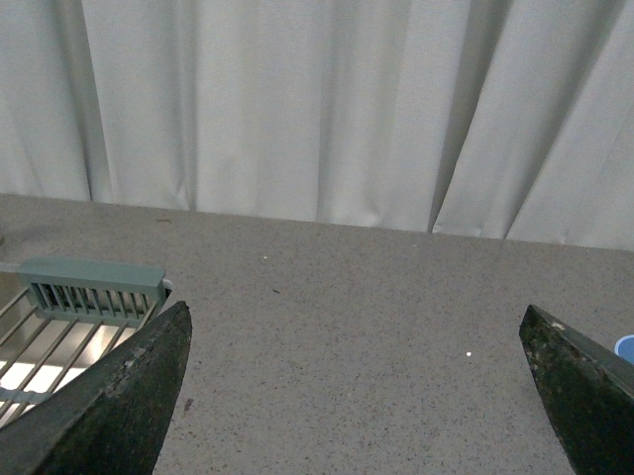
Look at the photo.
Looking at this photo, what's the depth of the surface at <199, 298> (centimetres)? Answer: That's 49.9 centimetres.
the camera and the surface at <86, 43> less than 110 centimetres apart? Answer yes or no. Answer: yes
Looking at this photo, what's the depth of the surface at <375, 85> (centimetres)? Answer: I'd estimate 54.4 centimetres.
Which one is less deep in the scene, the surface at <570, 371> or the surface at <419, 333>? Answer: It looks like the surface at <570, 371> is nearer.
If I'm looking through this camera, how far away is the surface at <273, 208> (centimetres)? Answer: Maybe 66.1 centimetres.
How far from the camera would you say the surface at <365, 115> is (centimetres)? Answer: That's 57.0 centimetres.
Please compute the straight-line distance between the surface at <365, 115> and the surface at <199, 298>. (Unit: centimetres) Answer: Best guess: 34.2 centimetres.
